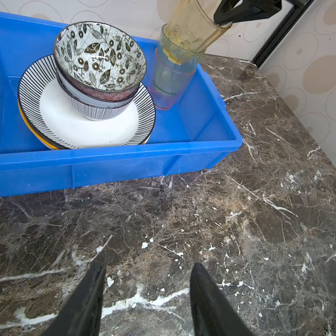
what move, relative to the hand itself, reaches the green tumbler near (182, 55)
right by 65 millimeters; up by 104 millimeters; forward by 299 millimeters

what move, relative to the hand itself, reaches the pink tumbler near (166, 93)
right by 44 millimeters; up by 44 millimeters; forward by 333 millimeters

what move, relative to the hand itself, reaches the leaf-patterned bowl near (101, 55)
left by 65 millimeters; up by 103 millimeters; forward by 273 millimeters

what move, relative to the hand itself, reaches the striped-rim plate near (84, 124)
left by 96 millimeters; up by 11 millimeters; forward by 237 millimeters

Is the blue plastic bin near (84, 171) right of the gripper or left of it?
left

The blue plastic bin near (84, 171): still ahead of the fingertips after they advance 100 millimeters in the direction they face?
yes

